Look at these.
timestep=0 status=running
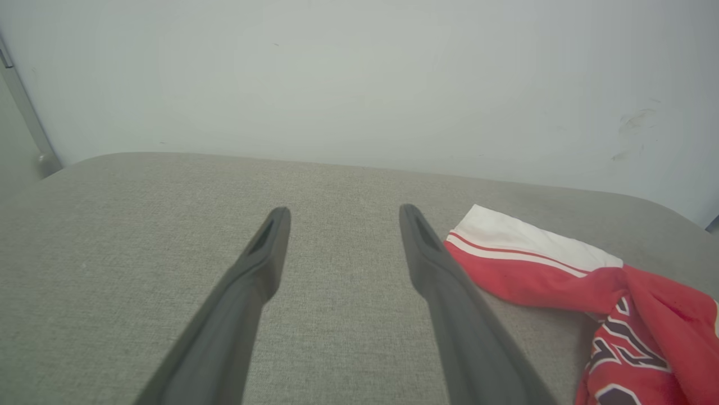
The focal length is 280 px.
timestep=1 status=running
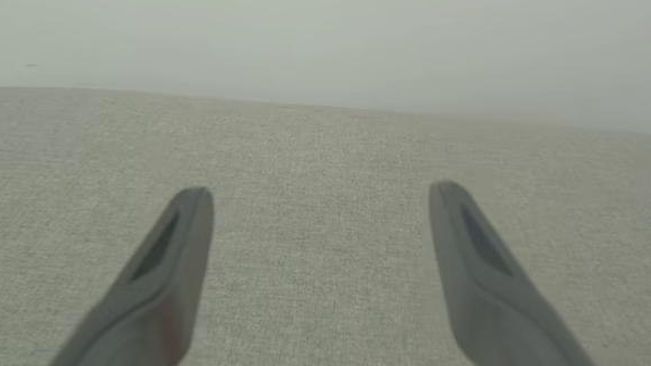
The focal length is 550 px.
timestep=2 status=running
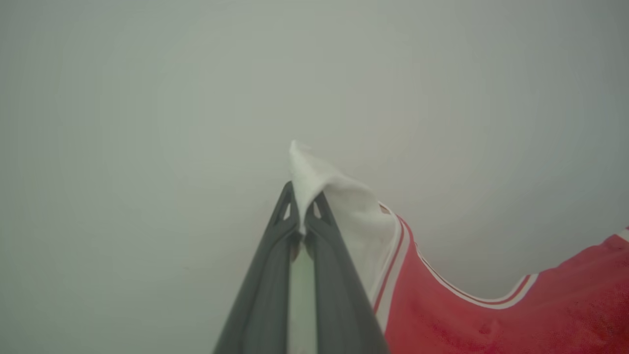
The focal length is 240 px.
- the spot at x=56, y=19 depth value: 23 cm
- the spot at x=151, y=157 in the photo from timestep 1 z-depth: 36 cm
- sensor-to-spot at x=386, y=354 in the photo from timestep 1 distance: 24 cm
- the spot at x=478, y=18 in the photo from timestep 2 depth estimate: 30 cm
